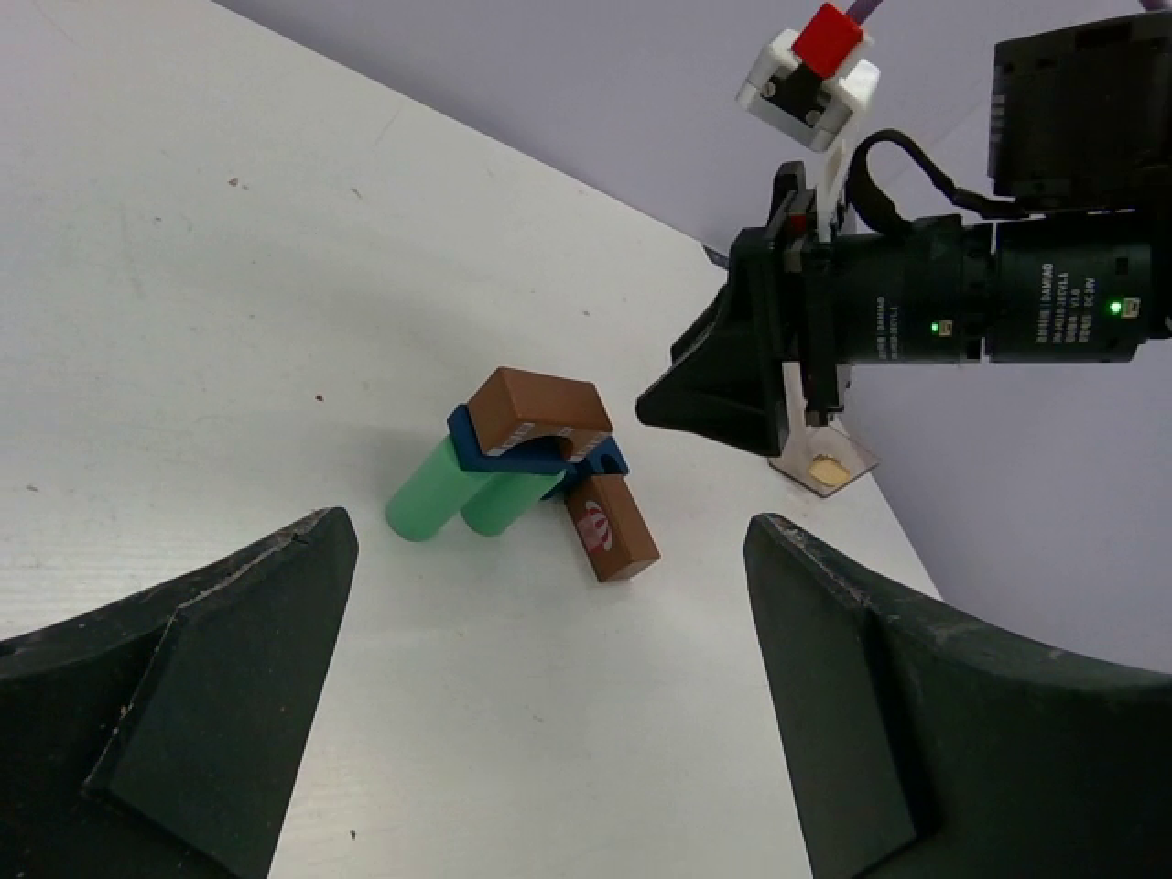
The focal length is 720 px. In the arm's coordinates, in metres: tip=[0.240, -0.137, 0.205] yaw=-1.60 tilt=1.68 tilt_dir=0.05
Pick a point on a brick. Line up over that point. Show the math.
Brick: pixel (612, 528)
Spot straight below the gripper: (232, 804)
Gap right in the image ≈ 0.152 m
Gap up in the image ≈ 0.183 m
Image right, in the arm's axes = (cos(yaw), sin(yaw)) = (cos(-1.60), sin(-1.60)) = (-0.029, -1.000)
Image up, in the arm's axes = (-sin(yaw), cos(yaw)) = (1.000, -0.029)
Move = gap right × image right + gap up × image up = 0.152 × (-0.029, -1.000) + 0.183 × (1.000, -0.029) = (0.179, -0.157) m
Target = tip + move = (0.240, -0.137) + (0.179, -0.157) = (0.419, -0.294) m
Length of the move = √(0.179² + (-0.157)²) = 0.238 m
Already lined up (within 0.02 m)? 0.238 ≥ 0.02, so no
